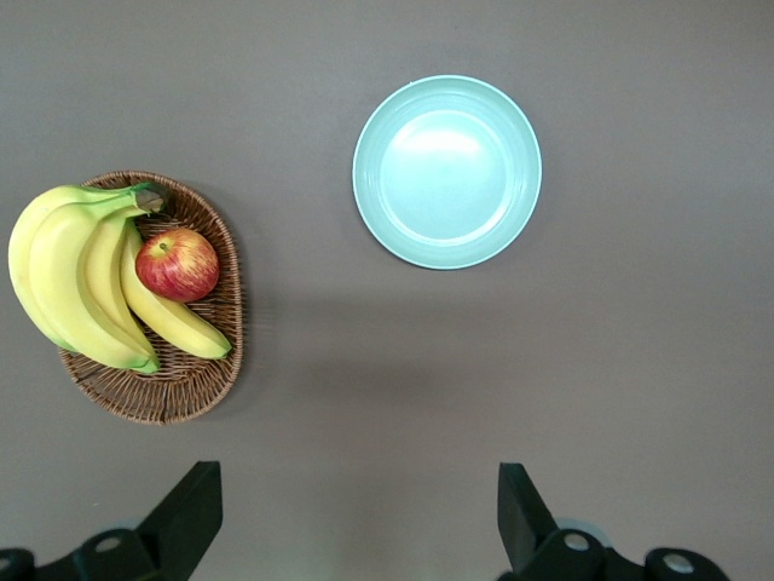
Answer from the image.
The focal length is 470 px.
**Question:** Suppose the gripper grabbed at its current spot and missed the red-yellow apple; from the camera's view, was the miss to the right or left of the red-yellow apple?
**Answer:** Right.

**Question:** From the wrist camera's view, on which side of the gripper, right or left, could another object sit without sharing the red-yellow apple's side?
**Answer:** Right.

